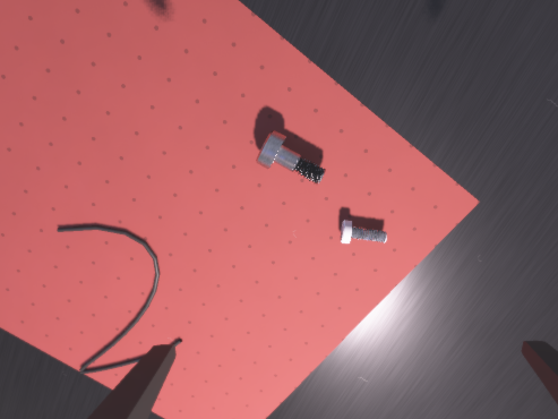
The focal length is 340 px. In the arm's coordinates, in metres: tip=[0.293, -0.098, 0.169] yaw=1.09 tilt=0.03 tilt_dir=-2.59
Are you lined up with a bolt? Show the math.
Bolt: pixel (360, 233)
Where the gripper would land: (334, 211)
Gap right in the image ≈ 0.016 m
Gap up in the image ≈ -0.012 m
Image right, in the arm's axes = (cos(yaw), sin(yaw)) = (cos(1.09), sin(1.09)) = (0.462, 0.887)
Image up, in the arm's axes = (-sin(yaw), cos(yaw)) = (-0.887, 0.462)
Move = gap right * image right + gap up * image up = 0.016 * (0.462, 0.887) + (-0.012) * (-0.887, 0.462) = (0.018, 0.009) m
Target = tip + move = (0.293, -0.098) + (0.018, 0.009) = (0.311, -0.089) m
Distance to move = sqrt(0.018^2 + 0.009^2) = 0.02012 m
Lined up (within 0.02 m)? 0.02012 >= 0.02, so no
